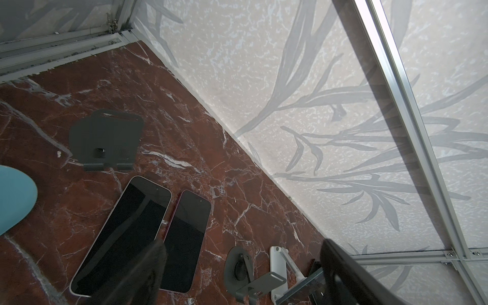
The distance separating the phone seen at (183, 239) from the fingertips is 249 millimeters.
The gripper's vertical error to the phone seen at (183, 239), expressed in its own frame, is 176 millimeters down.
